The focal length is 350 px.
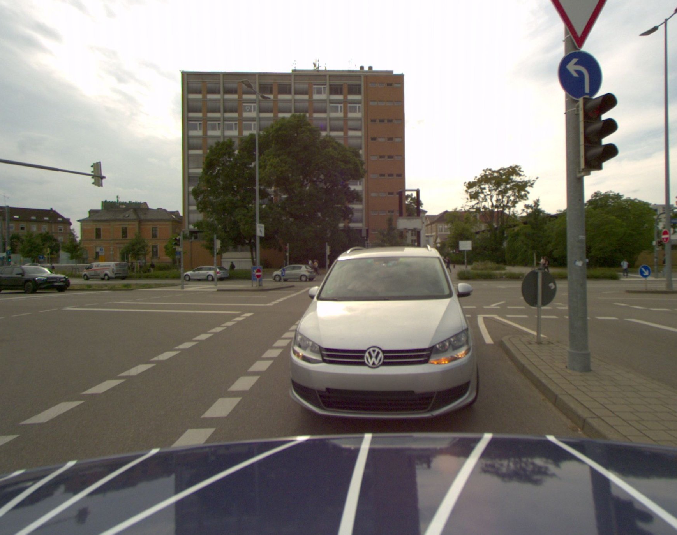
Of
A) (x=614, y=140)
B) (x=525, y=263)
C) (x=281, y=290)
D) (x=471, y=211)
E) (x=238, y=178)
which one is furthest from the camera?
(x=471, y=211)

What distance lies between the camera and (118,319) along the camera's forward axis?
11005 millimetres

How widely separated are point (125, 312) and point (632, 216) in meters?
38.1

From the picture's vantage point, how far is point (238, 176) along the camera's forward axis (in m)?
40.5

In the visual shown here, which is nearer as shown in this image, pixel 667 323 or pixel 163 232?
pixel 667 323

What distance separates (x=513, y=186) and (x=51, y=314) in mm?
56947

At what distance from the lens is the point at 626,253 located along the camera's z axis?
42.3 m

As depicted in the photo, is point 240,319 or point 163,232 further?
point 163,232

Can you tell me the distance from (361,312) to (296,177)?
129ft

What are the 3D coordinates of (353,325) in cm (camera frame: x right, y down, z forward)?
(17, 57, 351)

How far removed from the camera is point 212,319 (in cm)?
1060

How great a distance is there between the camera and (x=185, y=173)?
7027 centimetres

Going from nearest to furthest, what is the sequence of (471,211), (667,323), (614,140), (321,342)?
(321,342) → (614,140) → (667,323) → (471,211)

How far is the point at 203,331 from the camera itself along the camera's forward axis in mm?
8841

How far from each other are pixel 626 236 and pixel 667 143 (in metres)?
19.5

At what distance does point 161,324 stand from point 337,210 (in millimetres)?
35684

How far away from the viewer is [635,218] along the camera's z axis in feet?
96.6

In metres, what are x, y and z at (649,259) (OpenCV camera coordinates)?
(41.06, -0.96, 43.15)

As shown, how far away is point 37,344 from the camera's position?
27.2ft

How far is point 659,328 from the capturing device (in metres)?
7.47

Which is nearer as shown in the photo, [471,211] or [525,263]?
[525,263]

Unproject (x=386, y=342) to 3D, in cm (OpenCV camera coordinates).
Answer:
(43, 65, 308)

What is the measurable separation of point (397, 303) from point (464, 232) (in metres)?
64.7
